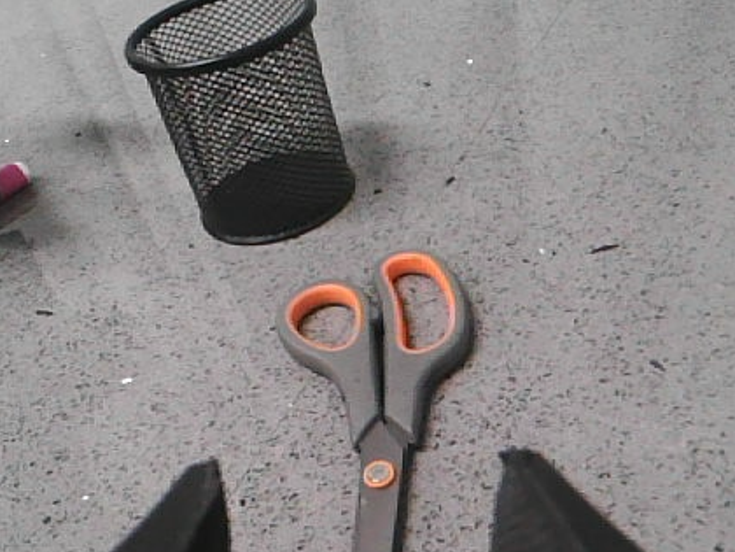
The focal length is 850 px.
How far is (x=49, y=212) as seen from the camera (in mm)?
485

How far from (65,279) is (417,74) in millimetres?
241

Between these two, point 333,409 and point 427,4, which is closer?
point 333,409

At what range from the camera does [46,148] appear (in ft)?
1.82

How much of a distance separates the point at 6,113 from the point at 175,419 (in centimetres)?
37.4

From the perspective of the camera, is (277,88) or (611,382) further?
(277,88)

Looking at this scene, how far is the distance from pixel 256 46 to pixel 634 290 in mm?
186

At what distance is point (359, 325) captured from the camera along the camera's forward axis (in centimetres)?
34.3

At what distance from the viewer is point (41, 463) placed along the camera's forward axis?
332 millimetres

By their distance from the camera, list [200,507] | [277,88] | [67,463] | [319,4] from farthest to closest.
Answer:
[319,4]
[277,88]
[67,463]
[200,507]

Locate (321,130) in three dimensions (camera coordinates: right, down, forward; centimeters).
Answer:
(-2.2, -6.9, 40.9)

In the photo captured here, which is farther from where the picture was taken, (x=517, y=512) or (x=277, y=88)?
(x=277, y=88)

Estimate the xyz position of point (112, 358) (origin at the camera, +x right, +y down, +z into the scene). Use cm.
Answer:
(-11.1, 3.6, 37.3)

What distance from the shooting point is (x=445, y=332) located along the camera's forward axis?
0.33m

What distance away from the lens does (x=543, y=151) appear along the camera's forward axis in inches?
16.94

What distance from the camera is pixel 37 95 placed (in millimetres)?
627

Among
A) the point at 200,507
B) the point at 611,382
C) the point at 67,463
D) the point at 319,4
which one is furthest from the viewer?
the point at 319,4

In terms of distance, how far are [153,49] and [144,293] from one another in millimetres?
116

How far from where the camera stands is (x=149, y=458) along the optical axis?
0.32m

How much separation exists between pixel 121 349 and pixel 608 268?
0.21m

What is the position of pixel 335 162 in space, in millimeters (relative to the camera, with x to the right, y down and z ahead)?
(-16, -56, 422)

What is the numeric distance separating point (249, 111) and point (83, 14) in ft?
1.42

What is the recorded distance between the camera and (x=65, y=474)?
12.76 inches
